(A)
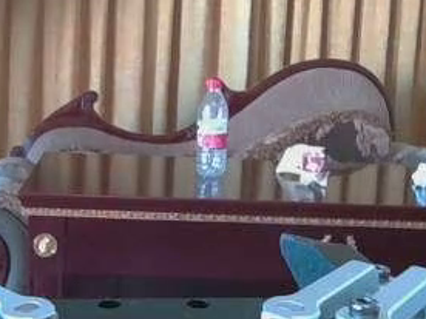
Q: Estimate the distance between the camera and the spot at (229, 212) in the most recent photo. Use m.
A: 1.14 m.
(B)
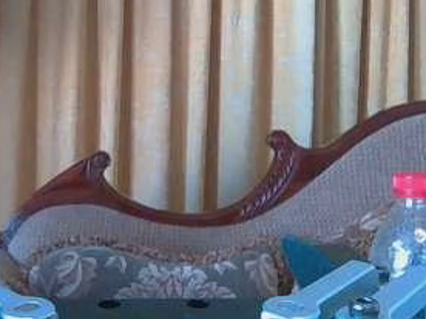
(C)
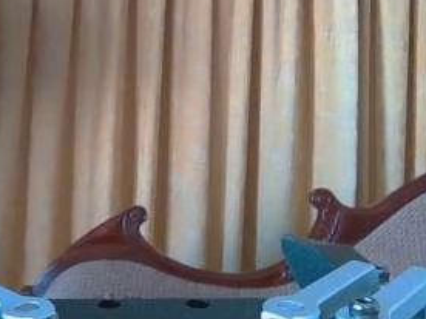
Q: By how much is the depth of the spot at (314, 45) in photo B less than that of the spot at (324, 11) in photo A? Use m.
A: 0.93 m.
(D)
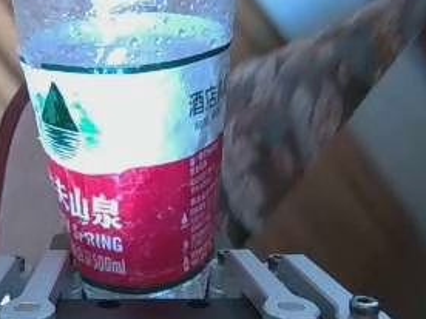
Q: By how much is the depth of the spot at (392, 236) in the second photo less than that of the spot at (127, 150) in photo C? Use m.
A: 1.87 m.
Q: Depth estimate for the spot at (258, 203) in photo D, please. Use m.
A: 1.49 m.
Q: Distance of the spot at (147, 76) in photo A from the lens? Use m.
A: 3.19 m.
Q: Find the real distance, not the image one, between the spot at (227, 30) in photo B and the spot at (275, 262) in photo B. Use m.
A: 1.04 m.
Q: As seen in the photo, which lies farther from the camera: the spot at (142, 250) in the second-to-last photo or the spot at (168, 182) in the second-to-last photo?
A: The spot at (168, 182) in the second-to-last photo.
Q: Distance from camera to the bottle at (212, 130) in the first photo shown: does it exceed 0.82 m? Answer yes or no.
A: Yes.
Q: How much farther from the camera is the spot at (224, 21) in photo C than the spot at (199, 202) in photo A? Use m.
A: 1.26 m.
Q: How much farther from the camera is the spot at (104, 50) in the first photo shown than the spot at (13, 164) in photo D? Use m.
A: 1.51 m.
